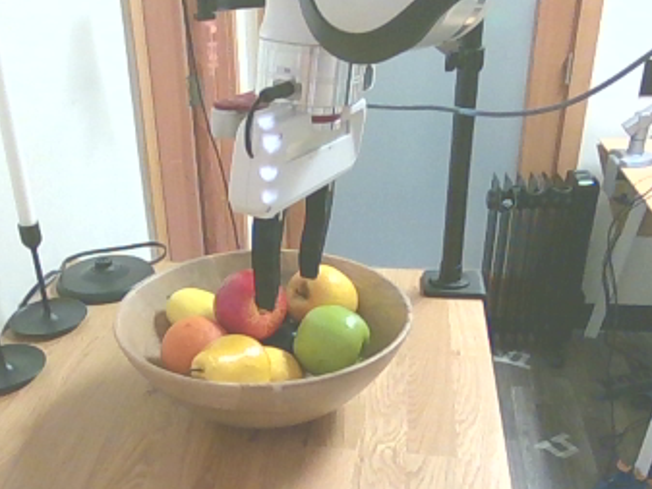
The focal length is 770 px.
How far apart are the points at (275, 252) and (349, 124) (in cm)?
15.4
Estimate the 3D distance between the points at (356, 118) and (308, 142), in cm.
9.9
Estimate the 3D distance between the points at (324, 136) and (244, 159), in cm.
11.0
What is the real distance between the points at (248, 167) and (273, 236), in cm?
7.6
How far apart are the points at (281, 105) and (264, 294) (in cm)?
16.5
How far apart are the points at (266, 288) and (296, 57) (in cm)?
19.4
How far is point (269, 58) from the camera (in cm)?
60.3
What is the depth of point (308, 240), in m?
0.736
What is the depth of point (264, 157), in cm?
57.4
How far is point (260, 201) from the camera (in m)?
0.586
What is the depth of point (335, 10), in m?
0.472
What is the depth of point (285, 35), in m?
0.587
